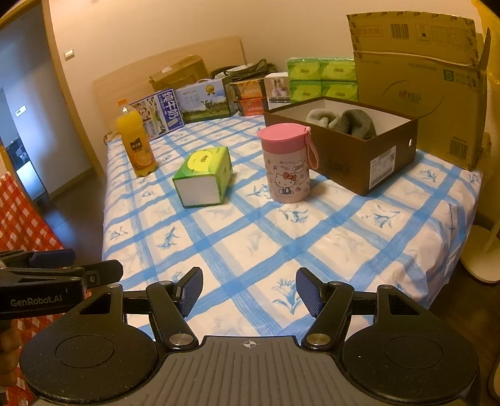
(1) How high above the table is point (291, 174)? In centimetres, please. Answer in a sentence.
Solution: It's 6.0 centimetres up.
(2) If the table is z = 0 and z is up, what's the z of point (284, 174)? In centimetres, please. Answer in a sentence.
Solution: It's 6.2 centimetres up.
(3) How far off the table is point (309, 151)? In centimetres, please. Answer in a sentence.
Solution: It's 9.1 centimetres up.
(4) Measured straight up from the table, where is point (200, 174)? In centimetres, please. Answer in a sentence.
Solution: Its height is 7.7 centimetres.
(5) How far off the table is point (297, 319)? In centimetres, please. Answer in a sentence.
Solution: Its height is 0.0 centimetres.
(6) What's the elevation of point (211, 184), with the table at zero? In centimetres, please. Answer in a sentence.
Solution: It's 5.1 centimetres up.
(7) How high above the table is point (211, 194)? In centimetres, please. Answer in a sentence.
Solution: Its height is 2.8 centimetres.
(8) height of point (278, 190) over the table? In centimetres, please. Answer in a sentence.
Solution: It's 2.7 centimetres up.
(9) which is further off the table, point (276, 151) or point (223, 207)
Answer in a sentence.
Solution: It's point (276, 151).
